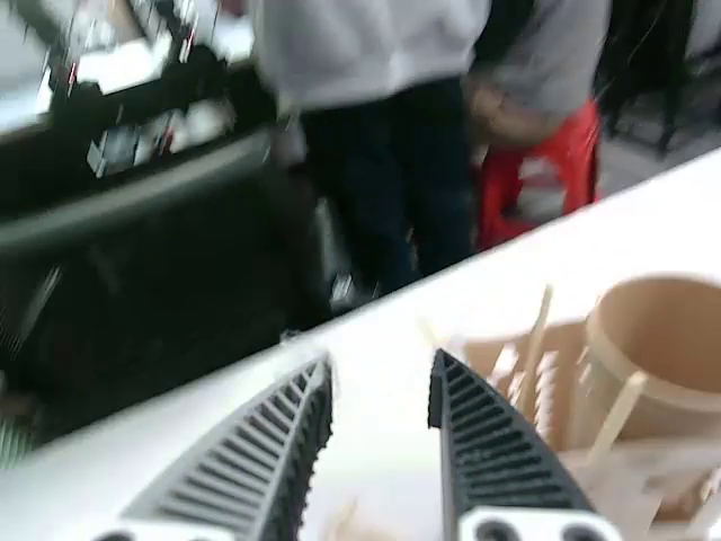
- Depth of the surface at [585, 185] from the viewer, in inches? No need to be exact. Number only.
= 51
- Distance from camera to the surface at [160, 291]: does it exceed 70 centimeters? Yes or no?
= No.
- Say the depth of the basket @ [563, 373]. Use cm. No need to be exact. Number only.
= 26
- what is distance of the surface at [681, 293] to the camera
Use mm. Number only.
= 239
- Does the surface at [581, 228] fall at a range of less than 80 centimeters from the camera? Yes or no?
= Yes.
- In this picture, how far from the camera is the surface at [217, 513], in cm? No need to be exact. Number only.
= 8
